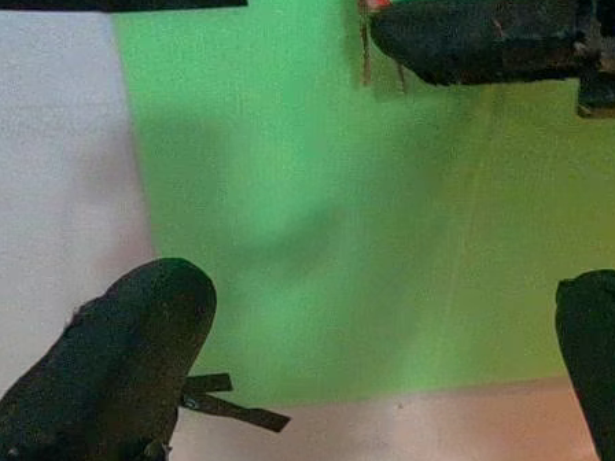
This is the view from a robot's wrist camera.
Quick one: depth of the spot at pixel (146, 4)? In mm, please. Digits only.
225
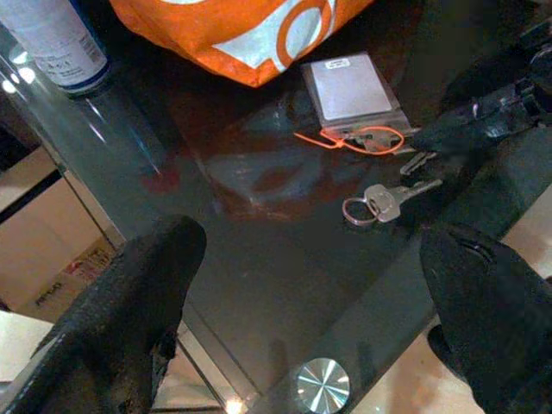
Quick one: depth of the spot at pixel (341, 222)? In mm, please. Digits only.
219
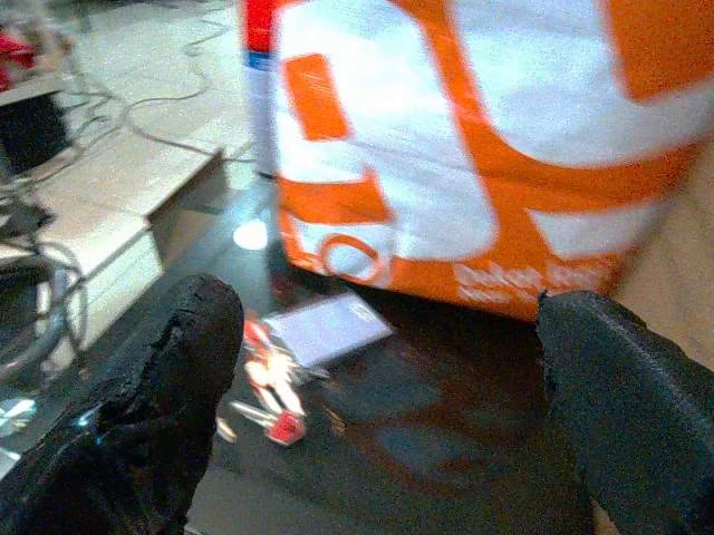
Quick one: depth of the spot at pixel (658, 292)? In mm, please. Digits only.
250
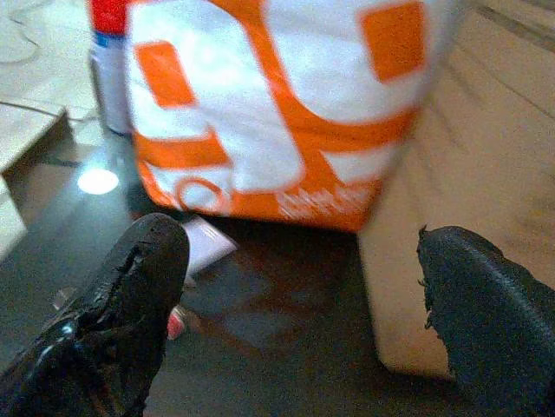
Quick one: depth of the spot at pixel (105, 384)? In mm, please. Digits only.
61
